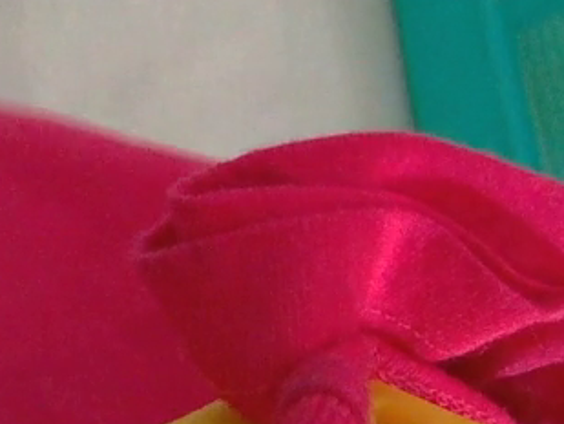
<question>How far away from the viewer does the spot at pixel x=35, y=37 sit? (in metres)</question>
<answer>around 0.37 metres</answer>
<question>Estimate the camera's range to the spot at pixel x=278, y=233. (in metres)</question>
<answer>around 0.08 metres</answer>
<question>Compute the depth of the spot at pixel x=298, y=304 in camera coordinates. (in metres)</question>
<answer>around 0.08 metres</answer>
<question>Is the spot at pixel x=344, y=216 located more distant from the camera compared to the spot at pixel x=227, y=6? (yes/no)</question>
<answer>no</answer>
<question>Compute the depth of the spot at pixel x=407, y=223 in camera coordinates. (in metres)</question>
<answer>around 0.09 metres</answer>
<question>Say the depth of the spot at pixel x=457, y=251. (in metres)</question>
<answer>around 0.09 metres</answer>
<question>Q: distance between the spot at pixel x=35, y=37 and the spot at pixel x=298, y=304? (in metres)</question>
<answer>around 0.33 metres</answer>
